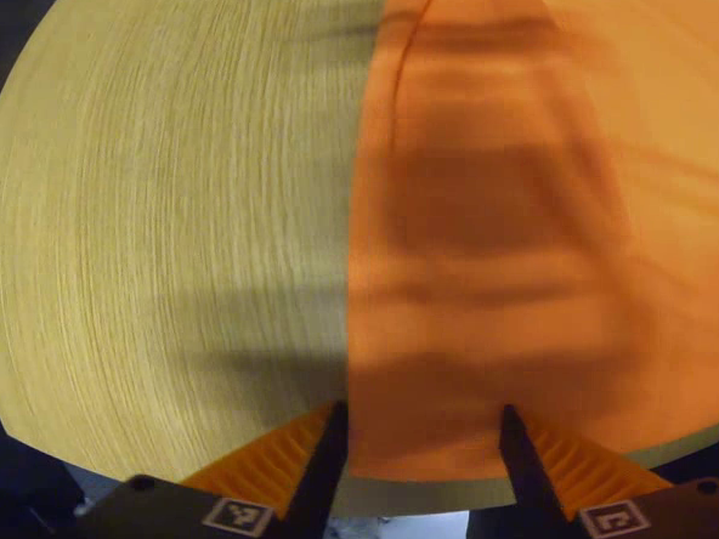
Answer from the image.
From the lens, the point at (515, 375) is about 14 cm away.
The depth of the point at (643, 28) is 13 cm.
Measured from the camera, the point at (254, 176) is 15 cm away.
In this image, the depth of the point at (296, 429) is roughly 12 cm.
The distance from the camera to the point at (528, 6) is 14 cm.
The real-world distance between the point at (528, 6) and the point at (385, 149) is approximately 12 cm.
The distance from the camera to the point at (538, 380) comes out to 13 cm.
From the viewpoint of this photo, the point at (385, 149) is 15 cm away.
